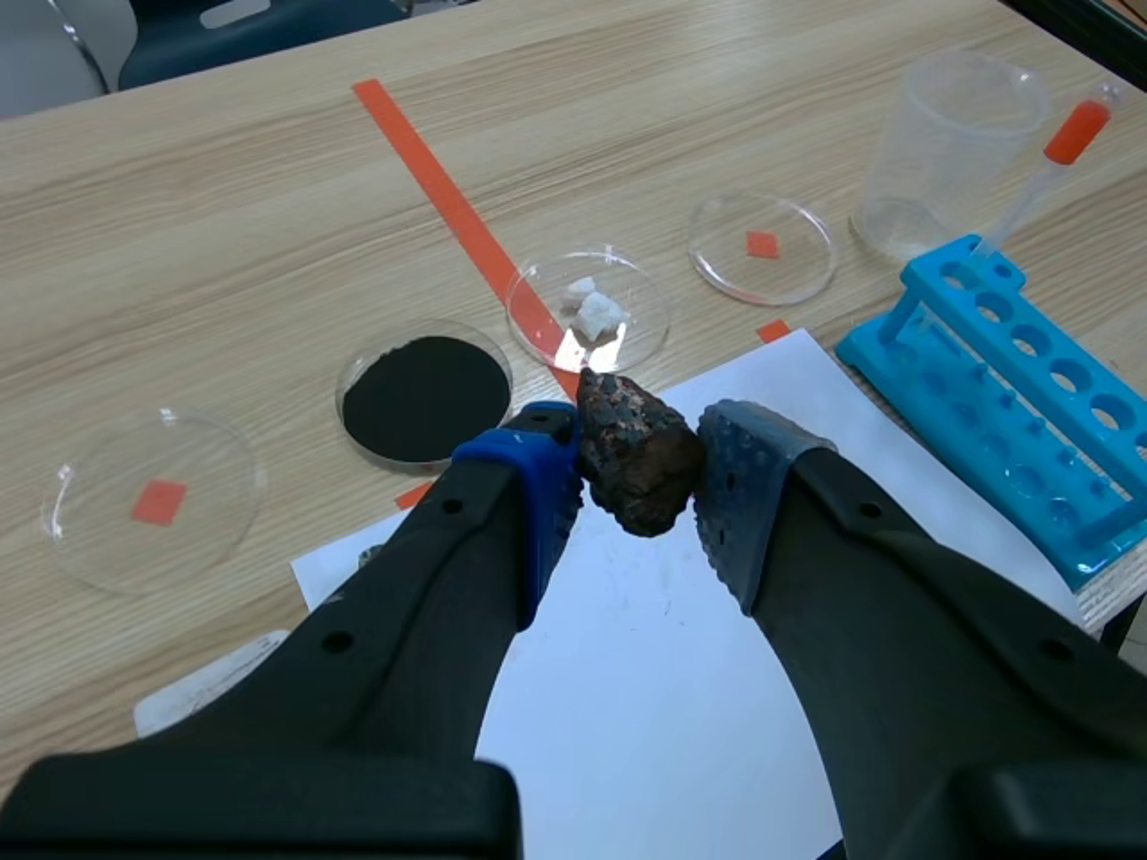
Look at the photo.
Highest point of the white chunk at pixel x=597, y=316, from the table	1.5 centimetres.
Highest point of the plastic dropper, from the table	15.6 centimetres.
